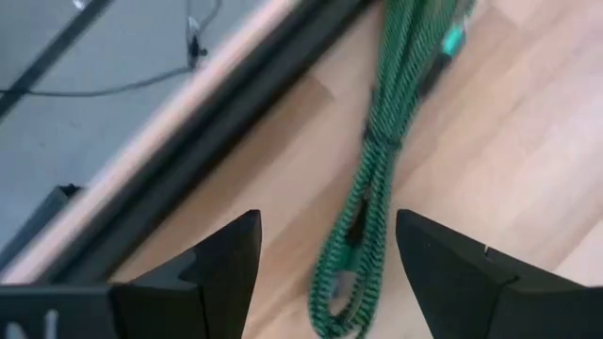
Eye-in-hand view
**Question:** I need to line up with the black frame rail located at <188, 141>. How far sideways?
a. left 2.2 inches
b. right 2.2 inches
**Answer:** a

**Question:** How much more must the gripper move forward for its fingers to be level with the black frame rail located at <188, 141>?
a. 1.4 inches
b. 0.9 inches
**Answer:** b

